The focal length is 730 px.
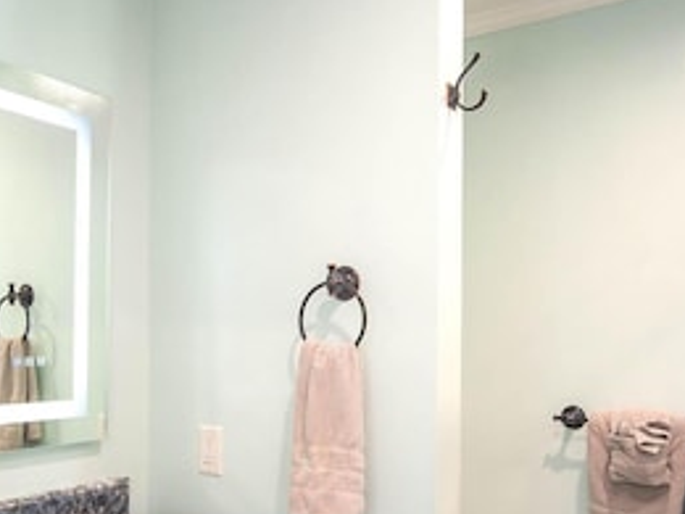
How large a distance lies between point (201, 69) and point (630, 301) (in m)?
1.50

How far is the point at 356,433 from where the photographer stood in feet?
5.26

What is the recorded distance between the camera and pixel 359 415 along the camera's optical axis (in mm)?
1611

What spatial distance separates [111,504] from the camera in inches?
72.1

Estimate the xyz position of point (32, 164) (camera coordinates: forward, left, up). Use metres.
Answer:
(1.74, 0.77, 0.22)

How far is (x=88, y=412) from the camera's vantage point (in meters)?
1.79

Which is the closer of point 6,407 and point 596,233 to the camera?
point 6,407

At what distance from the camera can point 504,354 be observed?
8.55ft

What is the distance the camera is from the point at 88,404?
1.80 metres

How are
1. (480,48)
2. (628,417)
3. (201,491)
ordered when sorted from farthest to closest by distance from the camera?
1. (480,48)
2. (628,417)
3. (201,491)

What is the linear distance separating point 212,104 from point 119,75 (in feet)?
0.92

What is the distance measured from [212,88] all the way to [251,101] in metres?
0.15

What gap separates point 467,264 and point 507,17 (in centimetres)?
86

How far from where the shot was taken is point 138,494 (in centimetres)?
194

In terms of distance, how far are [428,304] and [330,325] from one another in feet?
0.81

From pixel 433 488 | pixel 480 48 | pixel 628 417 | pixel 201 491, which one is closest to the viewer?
pixel 433 488

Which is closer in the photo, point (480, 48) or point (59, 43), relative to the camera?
point (59, 43)

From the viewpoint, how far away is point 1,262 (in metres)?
1.65

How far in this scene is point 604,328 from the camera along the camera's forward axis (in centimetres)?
246

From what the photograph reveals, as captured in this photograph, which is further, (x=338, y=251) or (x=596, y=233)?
(x=596, y=233)

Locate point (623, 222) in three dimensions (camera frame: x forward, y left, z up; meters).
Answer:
(2.48, -0.86, 0.09)

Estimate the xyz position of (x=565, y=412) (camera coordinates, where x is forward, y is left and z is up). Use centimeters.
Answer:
(245, -71, -52)

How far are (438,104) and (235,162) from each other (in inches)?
21.5
